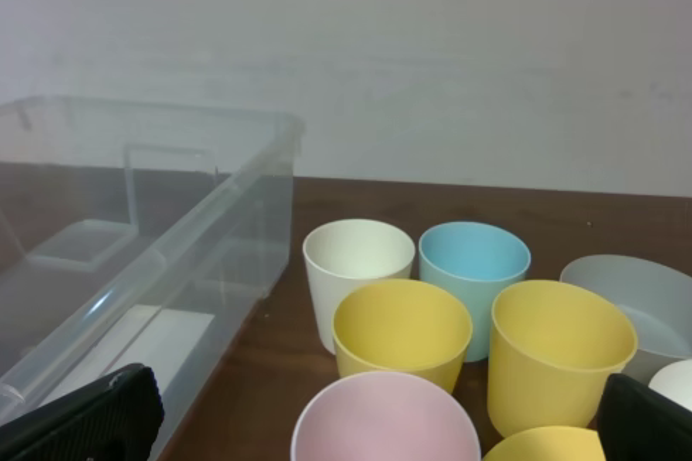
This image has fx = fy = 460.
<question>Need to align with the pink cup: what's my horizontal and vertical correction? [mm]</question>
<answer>5 mm right and 116 mm down</answer>
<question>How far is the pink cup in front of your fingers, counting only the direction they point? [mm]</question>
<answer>Approx. 96 mm</answer>
